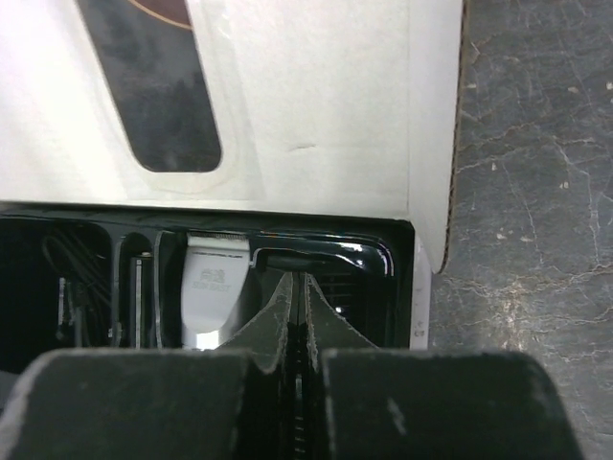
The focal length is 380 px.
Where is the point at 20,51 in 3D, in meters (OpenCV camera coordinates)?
(-0.115, -0.073, 0.150)

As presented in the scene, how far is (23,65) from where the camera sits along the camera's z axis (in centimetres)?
15.3

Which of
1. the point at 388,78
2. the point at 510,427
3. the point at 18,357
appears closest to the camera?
the point at 510,427

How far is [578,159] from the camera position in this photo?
165mm

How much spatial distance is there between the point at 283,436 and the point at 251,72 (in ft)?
0.354

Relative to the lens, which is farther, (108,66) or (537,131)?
(537,131)

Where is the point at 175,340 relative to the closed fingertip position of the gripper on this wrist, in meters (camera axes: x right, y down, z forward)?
(-0.063, 0.034, 0.039)

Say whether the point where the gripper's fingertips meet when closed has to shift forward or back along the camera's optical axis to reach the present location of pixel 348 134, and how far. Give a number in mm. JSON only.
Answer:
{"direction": "back", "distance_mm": 23}

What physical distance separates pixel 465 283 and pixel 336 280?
0.236 ft

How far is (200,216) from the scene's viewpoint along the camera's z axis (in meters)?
0.181

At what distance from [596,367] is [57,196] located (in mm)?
269

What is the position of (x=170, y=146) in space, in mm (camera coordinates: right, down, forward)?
(-55, -34, 152)

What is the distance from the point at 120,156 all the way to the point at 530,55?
0.191 meters

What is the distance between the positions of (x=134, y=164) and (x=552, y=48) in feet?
0.635

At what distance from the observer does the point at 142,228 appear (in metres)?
0.187

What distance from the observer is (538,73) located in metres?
0.169

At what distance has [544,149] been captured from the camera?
0.554 feet

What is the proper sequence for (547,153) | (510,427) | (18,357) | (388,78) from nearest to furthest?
(510,427) < (388,78) < (547,153) < (18,357)

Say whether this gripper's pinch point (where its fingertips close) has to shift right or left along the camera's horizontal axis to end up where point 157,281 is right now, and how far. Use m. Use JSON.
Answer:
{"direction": "left", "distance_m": 0.071}

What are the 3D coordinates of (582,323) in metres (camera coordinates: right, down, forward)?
(0.124, 0.041, 0.165)

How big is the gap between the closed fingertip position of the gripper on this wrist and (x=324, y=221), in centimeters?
2.7

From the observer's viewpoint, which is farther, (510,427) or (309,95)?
(309,95)

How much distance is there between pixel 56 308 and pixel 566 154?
1.034 ft

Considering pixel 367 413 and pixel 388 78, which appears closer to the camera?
pixel 367 413

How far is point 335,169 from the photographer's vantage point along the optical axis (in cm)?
13.4

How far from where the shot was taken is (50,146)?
0.571ft

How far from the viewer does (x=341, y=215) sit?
0.460 feet
